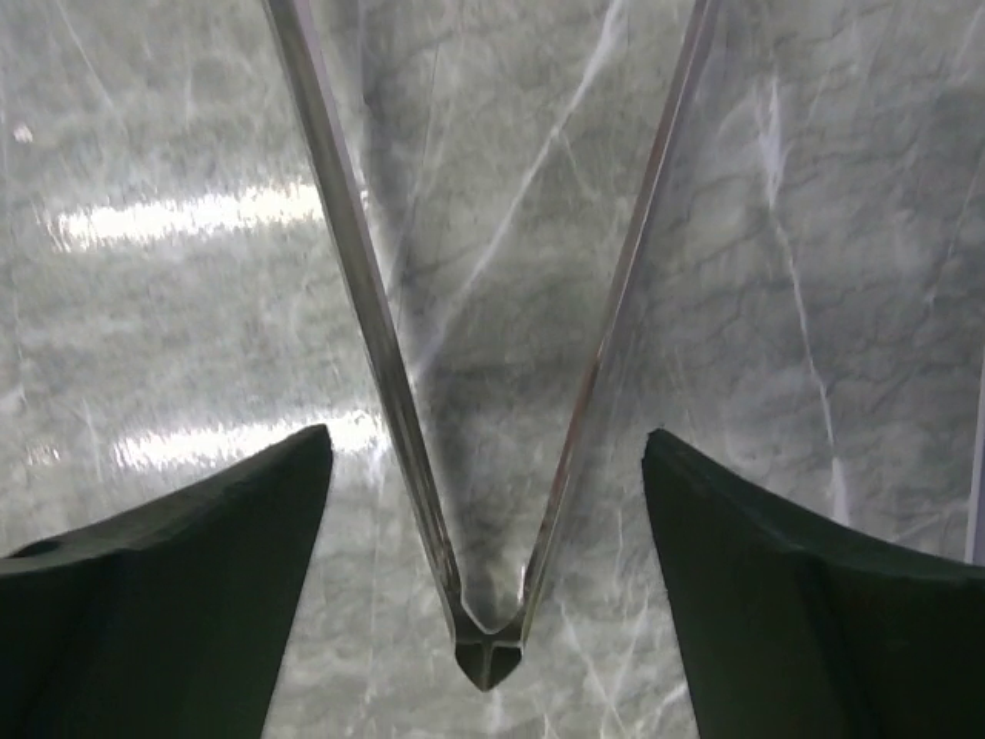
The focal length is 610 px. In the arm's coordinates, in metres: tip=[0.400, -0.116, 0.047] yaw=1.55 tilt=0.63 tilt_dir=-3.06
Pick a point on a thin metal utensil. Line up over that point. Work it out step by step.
Thin metal utensil: pixel (487, 655)
Spot straight below the gripper: (496, 399)
Error right in the image ≈ -0.004 m
Error up in the image ≈ -0.092 m
Image right, in the arm's axes = (cos(yaw), sin(yaw)) = (cos(1.55), sin(1.55)) = (0.021, 1.000)
Image up, in the arm's axes = (-sin(yaw), cos(yaw)) = (-1.000, 0.021)
Move = error right × image right + error up × image up = -0.004 × (0.021, 1.000) + (-0.092) × (-1.000, 0.021) = (0.092, -0.006) m
Target = tip + move = (0.400, -0.116) + (0.092, -0.006) = (0.492, -0.122) m
Length of the move = √(0.092² + (-0.006)²) = 0.092 m
Lined up to begin with (within 0.02 m)? 0.092 ≥ 0.02, so no
